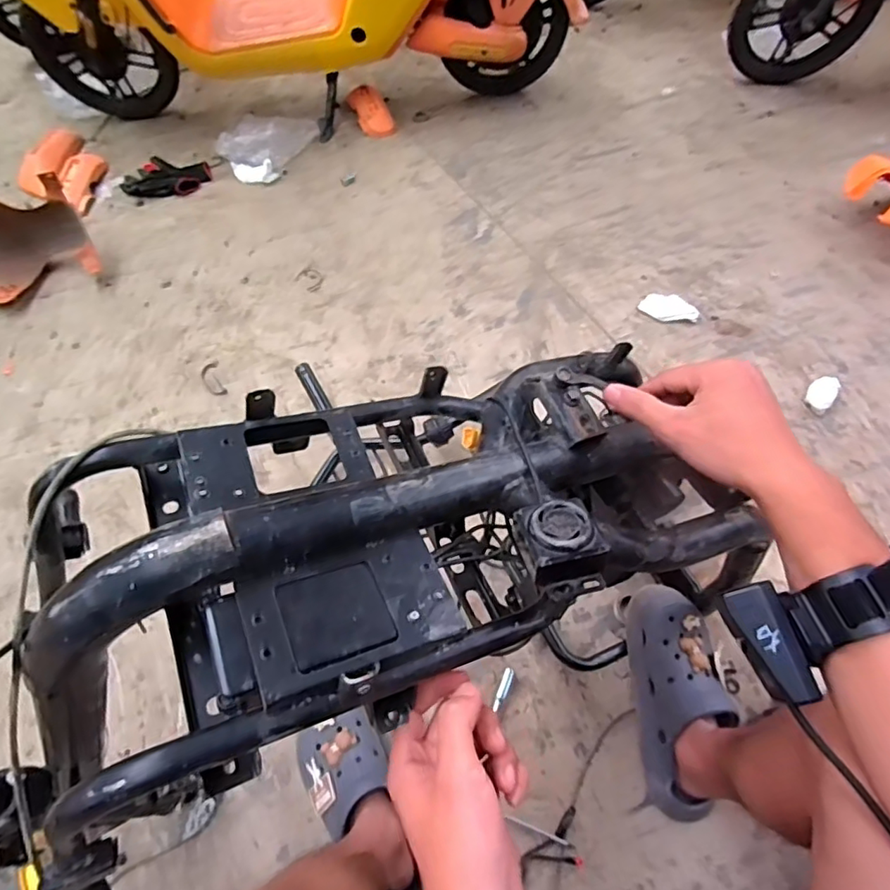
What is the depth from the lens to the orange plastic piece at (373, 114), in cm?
169.2
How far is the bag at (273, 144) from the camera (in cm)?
159.9
